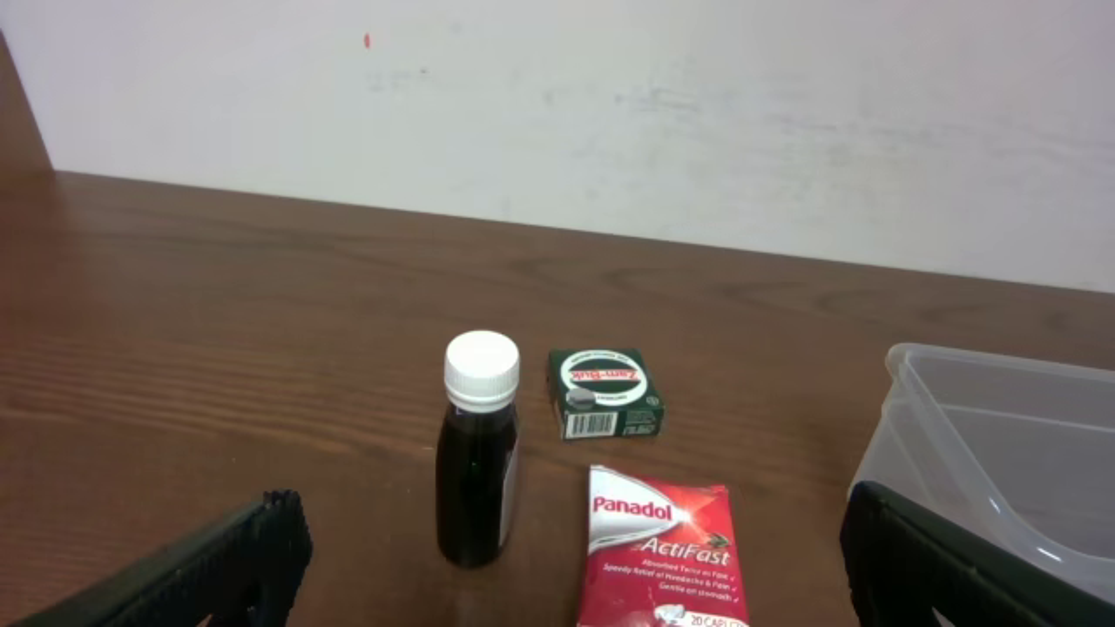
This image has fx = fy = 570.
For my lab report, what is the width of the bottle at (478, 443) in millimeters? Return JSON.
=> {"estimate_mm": 33}
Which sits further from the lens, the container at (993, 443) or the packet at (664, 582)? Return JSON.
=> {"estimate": "container"}
